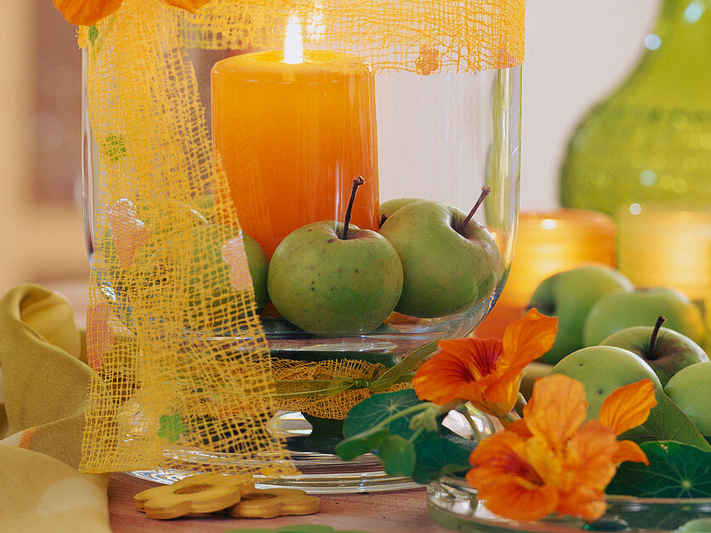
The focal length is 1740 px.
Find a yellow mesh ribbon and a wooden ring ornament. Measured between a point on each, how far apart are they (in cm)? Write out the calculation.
Yellow mesh ribbon: at (179, 181), depth: about 66.1 cm
Wooden ring ornament: at (193, 496), depth: about 64.0 cm
Gap across the image: about 11.5 cm
Depth gap = 66.1 - 64.0 = 2.1 cm
Distance = sqrt(gap across the image^2 + depth gap^2) = sqrt(11.5^2 + 2.1^2) = 11.7 cm
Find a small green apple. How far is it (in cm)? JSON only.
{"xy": [335, 276], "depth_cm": 63.7}
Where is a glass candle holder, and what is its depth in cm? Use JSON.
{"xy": [288, 142], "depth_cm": 66.3}
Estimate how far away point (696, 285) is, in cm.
96.4
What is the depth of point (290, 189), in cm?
66.1
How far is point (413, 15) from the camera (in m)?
0.68
